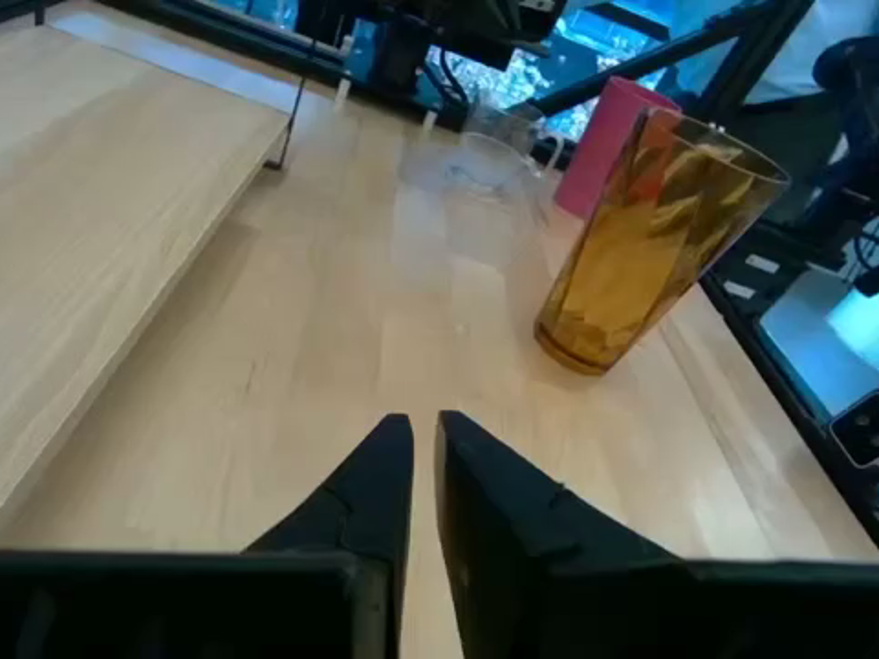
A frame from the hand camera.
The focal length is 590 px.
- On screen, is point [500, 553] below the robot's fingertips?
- yes
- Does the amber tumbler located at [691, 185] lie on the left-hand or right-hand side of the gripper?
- right
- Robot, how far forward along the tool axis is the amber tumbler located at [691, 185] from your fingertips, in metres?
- 0.232 m
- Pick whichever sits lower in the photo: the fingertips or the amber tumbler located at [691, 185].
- the fingertips
